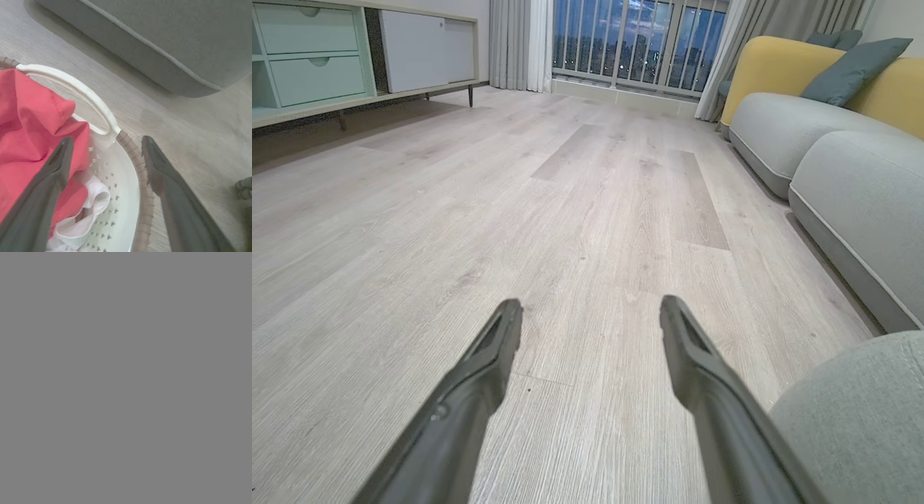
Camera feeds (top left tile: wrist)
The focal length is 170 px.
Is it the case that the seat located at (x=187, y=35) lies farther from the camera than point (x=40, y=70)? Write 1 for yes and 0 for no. 1
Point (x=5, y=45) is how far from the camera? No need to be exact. 36 centimetres
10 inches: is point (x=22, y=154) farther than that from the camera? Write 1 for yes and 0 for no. 0
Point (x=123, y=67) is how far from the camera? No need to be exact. 50 centimetres
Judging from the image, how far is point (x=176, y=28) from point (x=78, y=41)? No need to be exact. 28 centimetres
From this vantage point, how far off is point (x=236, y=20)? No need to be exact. 28 centimetres
